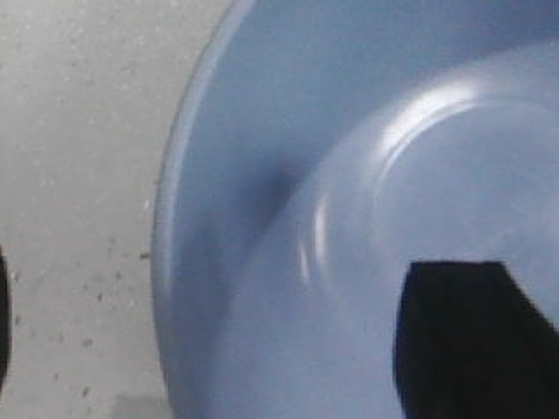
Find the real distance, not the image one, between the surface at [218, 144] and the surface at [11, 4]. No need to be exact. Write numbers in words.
Three inches.
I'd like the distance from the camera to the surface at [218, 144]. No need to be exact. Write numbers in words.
Six inches.
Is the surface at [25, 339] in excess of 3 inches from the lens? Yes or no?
Yes.
